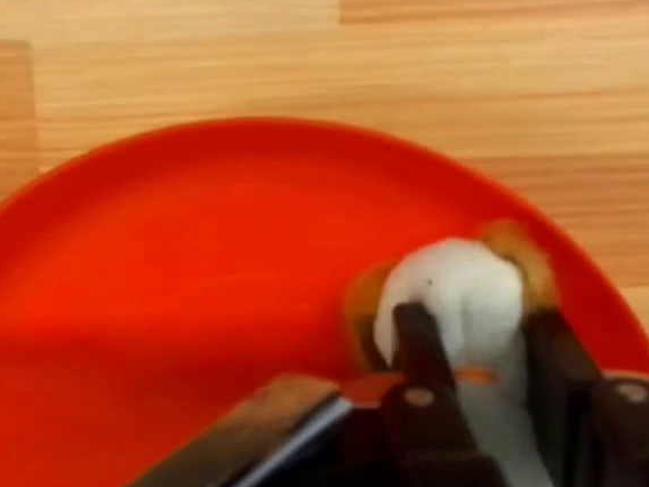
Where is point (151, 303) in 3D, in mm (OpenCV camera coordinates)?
(-40, 14, 197)

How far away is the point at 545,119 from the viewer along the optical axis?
0.633 feet

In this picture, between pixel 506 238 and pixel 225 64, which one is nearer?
pixel 506 238

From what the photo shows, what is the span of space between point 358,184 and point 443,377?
2.64 inches

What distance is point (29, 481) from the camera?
202 millimetres

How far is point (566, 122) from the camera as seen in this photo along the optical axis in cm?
19.3

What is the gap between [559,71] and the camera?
0.631 feet

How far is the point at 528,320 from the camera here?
16.3 centimetres

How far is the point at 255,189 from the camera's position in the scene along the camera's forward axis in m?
0.19

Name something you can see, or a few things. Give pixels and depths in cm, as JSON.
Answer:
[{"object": "red-orange plate", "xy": [104, 245], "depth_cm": 19.5}, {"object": "wooden table", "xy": [298, 53], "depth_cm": 19.6}]

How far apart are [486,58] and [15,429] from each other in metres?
0.14

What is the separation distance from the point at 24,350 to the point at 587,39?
0.15m

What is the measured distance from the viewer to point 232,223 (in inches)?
7.63

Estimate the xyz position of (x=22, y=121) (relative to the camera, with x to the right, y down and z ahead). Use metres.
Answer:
(-0.072, -0.029, 0.202)

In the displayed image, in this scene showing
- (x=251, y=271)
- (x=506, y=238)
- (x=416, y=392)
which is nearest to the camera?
(x=416, y=392)

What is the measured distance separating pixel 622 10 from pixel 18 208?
140 mm

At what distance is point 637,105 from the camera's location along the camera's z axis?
19.2 centimetres

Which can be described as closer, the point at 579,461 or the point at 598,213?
the point at 579,461
